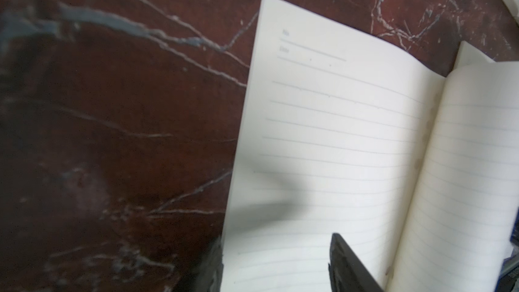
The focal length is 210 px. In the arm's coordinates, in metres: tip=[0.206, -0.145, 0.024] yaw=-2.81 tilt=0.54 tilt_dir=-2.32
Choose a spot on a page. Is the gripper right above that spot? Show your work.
Page: at (342, 98)
Where the gripper would land: (264, 225)
Offset right in the image ~ 0.046 m
Offset up in the image ~ 0.059 m
Image right, in the arm's axes = (cos(yaw), sin(yaw)) = (cos(-2.81), sin(-2.81)) = (-0.946, -0.326)
Image up, in the arm's axes = (-sin(yaw), cos(yaw)) = (0.326, -0.946)
Move = offset right * image right + offset up * image up = 0.046 * (-0.946, -0.326) + 0.059 * (0.326, -0.946) = (-0.024, -0.071) m
Goal = tip + move = (0.206, -0.145) + (-0.024, -0.071) = (0.182, -0.216) m
Distance to move = sqrt((-0.024)**2 + (-0.071)**2) = 0.075 m
Lined up (within 0.02 m)? 0.075 >= 0.02, so no
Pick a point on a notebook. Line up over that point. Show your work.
Notebook: at (383, 153)
Where the gripper would land: (264, 225)
Offset right in the image ~ 0.083 m
Offset up in the image ~ 0.024 m
Image right, in the arm's axes = (cos(yaw), sin(yaw)) = (cos(-2.81), sin(-2.81)) = (-0.946, -0.326)
Image up, in the arm's axes = (-sin(yaw), cos(yaw)) = (0.326, -0.946)
Move = offset right * image right + offset up * image up = 0.083 * (-0.946, -0.326) + 0.024 * (0.326, -0.946) = (-0.071, -0.050) m
Goal = tip + move = (0.206, -0.145) + (-0.071, -0.050) = (0.135, -0.195) m
Distance to move = sqrt((-0.071)**2 + (-0.050)**2) = 0.087 m
Lined up to begin with (within 0.02 m)? 0.087 >= 0.02, so no
